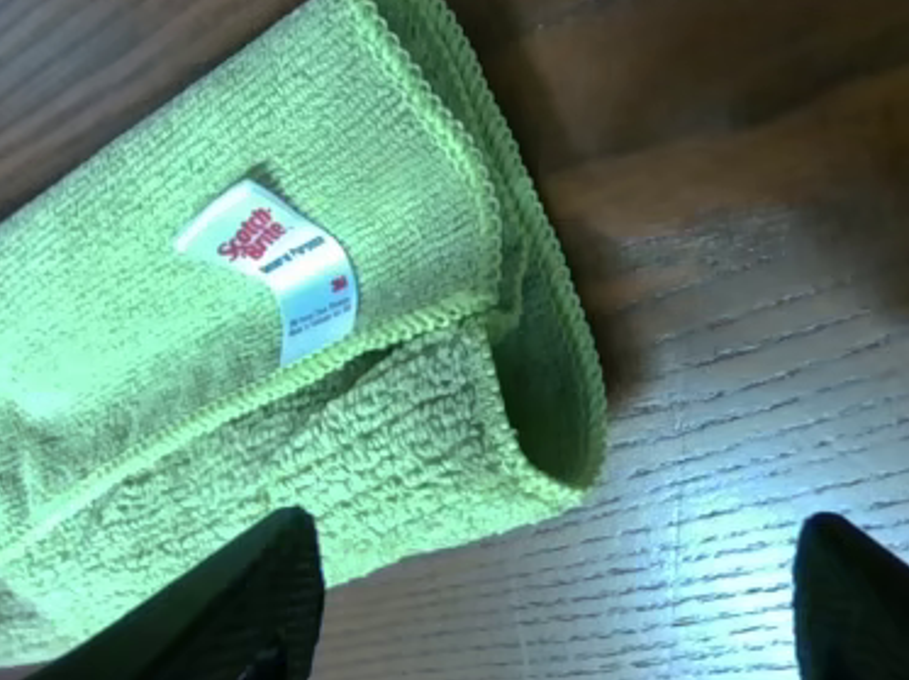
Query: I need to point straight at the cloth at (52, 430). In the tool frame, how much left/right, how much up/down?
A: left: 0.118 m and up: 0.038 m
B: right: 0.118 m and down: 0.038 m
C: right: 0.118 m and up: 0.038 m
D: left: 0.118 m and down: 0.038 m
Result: D
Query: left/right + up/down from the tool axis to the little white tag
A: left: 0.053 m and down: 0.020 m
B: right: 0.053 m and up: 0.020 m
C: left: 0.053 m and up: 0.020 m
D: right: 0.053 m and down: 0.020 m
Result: C
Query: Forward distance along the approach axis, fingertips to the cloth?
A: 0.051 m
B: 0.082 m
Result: B
